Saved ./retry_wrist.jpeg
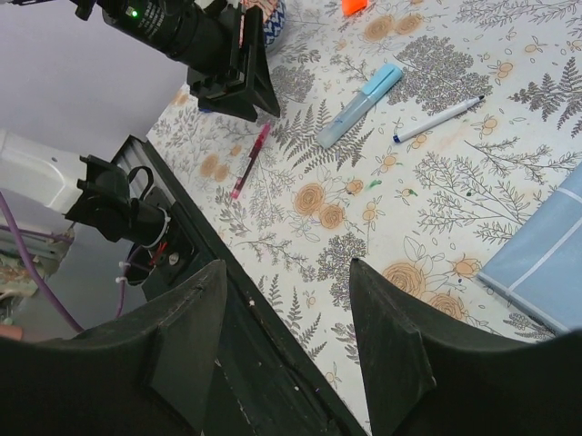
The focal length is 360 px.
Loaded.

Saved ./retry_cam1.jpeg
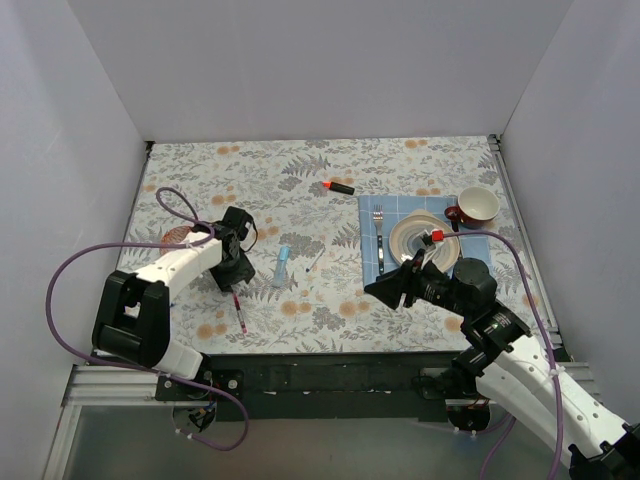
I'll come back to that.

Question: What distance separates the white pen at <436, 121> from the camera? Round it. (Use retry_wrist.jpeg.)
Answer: 34 centimetres

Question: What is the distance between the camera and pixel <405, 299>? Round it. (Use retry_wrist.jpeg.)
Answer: 10 centimetres

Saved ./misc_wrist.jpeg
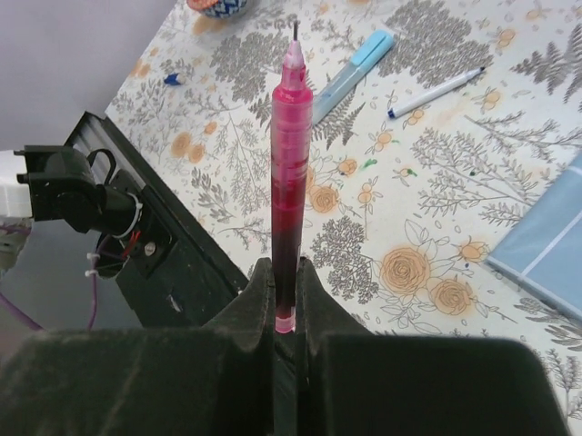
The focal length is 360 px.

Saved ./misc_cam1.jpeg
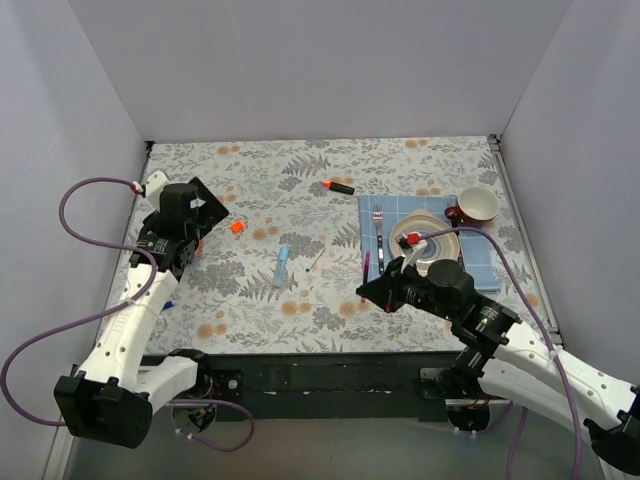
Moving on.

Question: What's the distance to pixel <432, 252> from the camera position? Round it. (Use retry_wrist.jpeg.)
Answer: 30 centimetres

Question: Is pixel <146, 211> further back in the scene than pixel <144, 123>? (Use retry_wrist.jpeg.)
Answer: No

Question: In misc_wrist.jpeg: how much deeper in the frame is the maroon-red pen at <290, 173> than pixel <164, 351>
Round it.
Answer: 6 centimetres

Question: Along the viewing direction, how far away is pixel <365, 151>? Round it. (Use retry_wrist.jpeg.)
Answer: 39 centimetres

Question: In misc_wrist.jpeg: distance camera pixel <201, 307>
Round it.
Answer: 40 centimetres

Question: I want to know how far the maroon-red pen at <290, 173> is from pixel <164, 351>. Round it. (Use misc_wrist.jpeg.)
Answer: 7 centimetres

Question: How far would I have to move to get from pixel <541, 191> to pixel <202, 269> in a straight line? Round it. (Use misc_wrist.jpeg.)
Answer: 34 centimetres

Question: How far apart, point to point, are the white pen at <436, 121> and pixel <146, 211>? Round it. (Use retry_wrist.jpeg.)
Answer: 40 centimetres

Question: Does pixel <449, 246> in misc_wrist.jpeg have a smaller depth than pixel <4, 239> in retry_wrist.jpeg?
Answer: Yes

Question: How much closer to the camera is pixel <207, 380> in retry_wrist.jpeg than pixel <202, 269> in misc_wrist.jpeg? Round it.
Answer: 31 centimetres

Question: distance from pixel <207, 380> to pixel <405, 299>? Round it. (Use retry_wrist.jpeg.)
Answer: 7 centimetres

